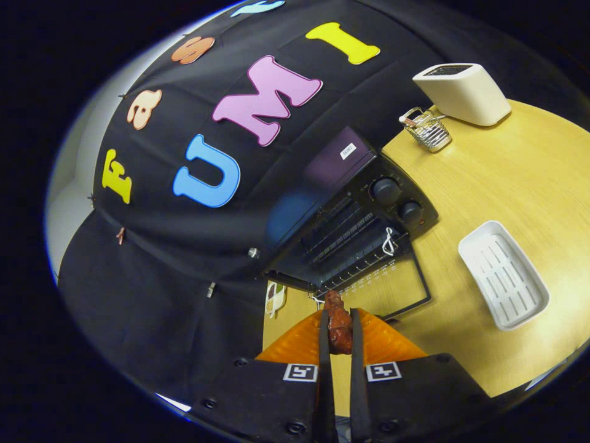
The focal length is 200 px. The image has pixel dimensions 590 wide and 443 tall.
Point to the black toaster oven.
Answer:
[362, 202]

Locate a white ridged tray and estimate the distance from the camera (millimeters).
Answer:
(503, 274), 136 millimeters

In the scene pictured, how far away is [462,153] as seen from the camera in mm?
287

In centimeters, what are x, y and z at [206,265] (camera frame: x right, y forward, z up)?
(-53.9, 108.9, -28.3)

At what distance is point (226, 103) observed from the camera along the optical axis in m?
0.601

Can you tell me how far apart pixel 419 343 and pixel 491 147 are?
1.419 ft

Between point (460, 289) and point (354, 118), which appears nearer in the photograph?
point (460, 289)

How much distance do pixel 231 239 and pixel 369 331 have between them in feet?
3.156

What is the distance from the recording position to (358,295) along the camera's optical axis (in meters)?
0.372

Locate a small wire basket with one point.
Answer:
(427, 130)

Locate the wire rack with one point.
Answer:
[347,243]

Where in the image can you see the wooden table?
[528, 178]

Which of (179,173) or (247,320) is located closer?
(179,173)

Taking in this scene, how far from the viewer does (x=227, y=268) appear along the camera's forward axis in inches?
43.29

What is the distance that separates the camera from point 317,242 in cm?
51.3

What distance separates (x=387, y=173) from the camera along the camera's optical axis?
0.226 meters

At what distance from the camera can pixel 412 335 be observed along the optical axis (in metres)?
0.223

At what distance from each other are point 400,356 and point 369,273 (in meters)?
0.334

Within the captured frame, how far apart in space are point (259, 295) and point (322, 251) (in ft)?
2.738

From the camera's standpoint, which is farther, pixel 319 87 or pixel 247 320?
pixel 247 320

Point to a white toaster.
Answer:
(461, 92)

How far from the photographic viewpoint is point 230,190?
833mm

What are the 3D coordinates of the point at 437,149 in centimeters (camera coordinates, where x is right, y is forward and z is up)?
(31.4, 34.8, 19.8)
